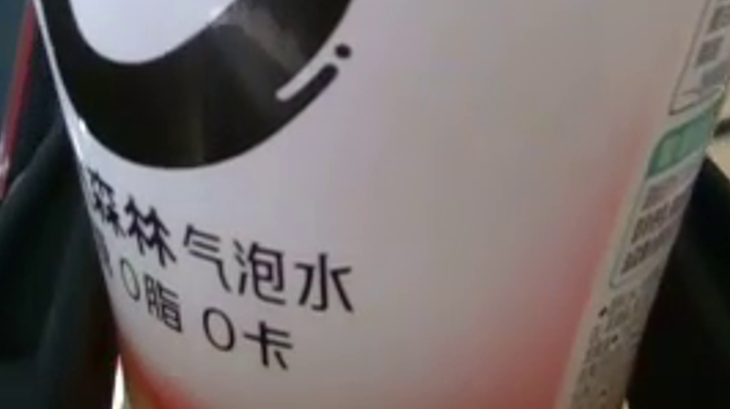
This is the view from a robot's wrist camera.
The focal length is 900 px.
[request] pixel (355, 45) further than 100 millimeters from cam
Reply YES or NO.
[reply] NO
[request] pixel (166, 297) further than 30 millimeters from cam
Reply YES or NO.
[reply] YES
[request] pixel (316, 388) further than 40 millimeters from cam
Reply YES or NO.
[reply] YES
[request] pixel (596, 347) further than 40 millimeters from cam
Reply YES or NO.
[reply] YES
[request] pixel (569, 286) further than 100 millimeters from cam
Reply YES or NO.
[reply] NO
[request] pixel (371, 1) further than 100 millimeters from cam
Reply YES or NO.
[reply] NO
